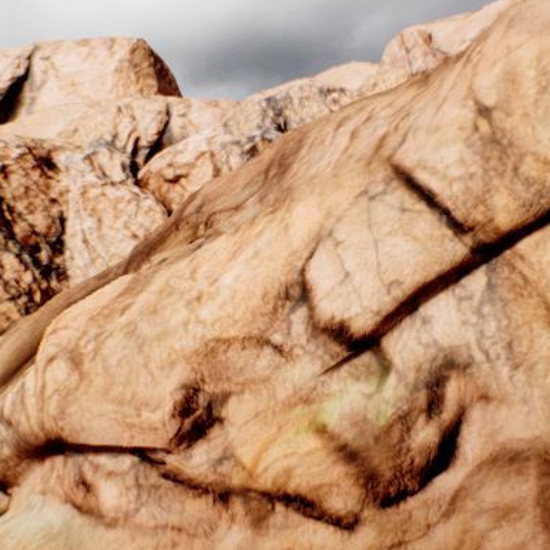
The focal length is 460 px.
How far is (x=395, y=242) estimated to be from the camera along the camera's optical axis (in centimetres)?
650

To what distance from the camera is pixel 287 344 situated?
659 cm

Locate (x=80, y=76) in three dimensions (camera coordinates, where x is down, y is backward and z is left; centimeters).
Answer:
(-2906, -6505, 2821)

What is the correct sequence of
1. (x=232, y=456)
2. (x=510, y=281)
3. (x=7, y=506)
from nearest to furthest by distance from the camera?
1. (x=510, y=281)
2. (x=232, y=456)
3. (x=7, y=506)

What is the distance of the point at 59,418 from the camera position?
21.8 feet

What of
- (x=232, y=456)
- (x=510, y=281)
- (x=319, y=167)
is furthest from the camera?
(x=319, y=167)

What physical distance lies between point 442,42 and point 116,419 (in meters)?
47.3

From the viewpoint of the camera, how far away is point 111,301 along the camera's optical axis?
23.1 ft

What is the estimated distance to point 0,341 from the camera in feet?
38.6

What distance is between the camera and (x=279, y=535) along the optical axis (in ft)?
23.2

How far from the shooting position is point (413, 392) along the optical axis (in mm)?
6450

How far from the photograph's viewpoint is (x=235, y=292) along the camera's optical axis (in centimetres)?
652

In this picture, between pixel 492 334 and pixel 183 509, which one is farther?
pixel 183 509

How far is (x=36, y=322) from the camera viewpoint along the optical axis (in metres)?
11.4

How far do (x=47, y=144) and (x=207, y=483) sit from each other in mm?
37013

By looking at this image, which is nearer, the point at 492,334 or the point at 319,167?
the point at 492,334

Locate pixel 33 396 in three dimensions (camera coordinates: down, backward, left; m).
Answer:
(1.76, -6.99, 3.53)

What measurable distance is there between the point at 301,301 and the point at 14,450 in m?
6.14

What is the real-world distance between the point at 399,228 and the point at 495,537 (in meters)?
4.39

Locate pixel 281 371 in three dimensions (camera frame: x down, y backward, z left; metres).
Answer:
(1.35, -6.68, -0.10)

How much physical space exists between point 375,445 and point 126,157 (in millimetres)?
38493

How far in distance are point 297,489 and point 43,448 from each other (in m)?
4.26

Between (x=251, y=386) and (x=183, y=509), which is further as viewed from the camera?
(x=183, y=509)
